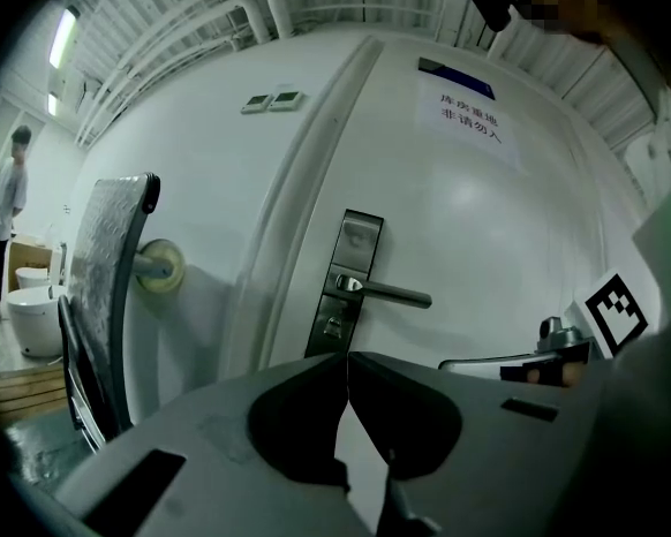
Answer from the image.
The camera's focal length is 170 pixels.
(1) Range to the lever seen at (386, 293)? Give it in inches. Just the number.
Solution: 8.5
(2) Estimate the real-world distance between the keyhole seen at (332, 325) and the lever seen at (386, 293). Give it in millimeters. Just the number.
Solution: 108
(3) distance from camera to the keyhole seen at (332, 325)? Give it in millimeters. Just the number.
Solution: 272
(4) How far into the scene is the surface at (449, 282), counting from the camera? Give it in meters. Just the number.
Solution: 0.270
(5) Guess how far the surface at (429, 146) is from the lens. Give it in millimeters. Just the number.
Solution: 299
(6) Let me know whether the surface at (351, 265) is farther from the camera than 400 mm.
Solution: no
